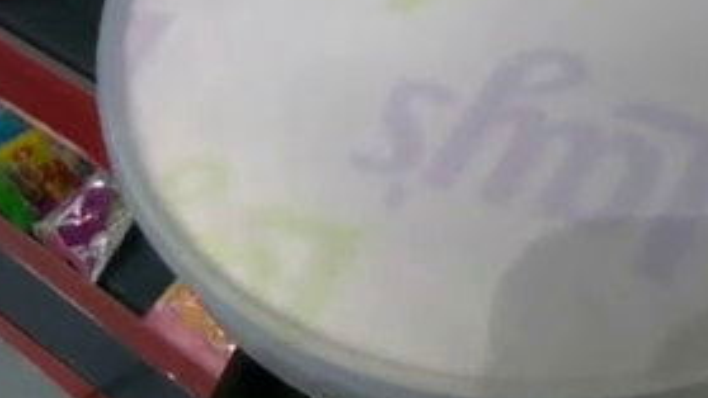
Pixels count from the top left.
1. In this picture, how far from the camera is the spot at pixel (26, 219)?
That's 92.3 centimetres.
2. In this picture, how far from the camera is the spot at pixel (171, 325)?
That's 82.9 centimetres.
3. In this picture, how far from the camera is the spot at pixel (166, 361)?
That's 83.9 centimetres.
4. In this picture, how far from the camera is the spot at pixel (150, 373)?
That's 123.5 centimetres.
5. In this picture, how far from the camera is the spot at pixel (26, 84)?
That's 47.7 centimetres.
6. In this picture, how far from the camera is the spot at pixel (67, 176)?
That's 94.3 centimetres.
